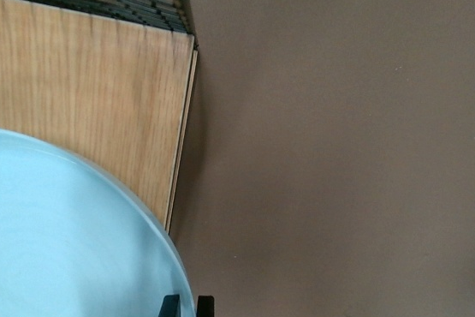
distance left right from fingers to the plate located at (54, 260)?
7.1 centimeters left
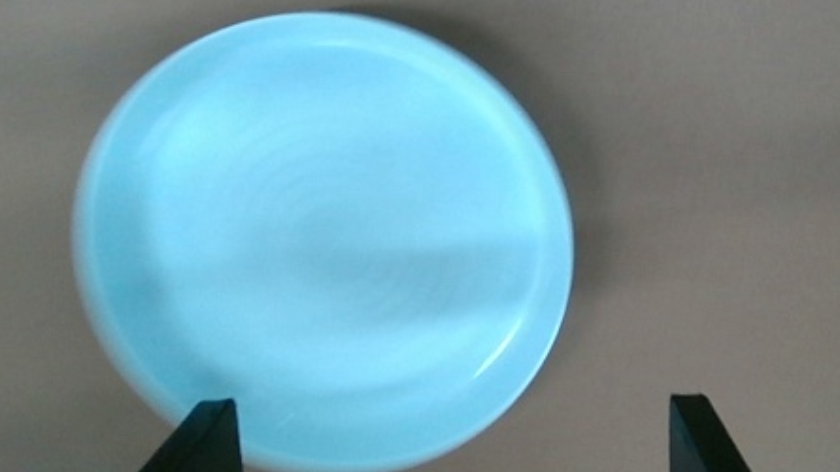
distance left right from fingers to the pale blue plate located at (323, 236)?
6.0 centimeters left
